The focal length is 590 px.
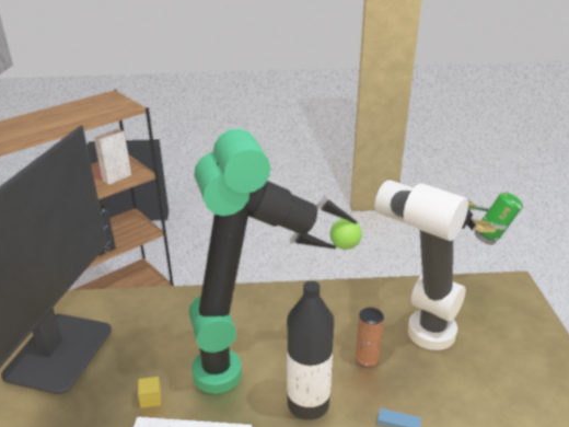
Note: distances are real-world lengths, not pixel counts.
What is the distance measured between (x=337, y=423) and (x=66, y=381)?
0.582 m

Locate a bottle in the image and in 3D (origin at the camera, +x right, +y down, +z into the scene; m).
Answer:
[309,355], at (0.045, 0.260, 1.077)

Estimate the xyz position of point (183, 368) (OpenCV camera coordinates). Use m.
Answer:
(-0.224, 0.343, 1.291)

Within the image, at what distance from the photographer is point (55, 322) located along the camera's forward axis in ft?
4.302

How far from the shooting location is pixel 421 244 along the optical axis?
3.822ft

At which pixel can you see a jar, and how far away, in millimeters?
[500,216], 1475 millimeters

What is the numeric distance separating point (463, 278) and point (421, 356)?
1.054ft

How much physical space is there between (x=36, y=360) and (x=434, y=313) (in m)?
0.891

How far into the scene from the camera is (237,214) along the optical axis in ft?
3.404

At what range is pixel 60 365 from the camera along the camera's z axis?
1.286 metres

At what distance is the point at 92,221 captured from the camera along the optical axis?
1393mm

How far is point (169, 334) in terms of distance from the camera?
1.381m

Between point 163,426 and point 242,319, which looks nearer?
point 163,426

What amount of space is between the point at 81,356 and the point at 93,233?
0.289 meters

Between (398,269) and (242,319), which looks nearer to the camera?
(242,319)

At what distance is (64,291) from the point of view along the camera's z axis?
4.309 feet

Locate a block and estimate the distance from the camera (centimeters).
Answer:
(149,392), 118.2 centimeters

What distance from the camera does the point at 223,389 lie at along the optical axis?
1.225 m

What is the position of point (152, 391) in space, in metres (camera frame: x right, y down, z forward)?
(-0.268, 0.362, 1.185)
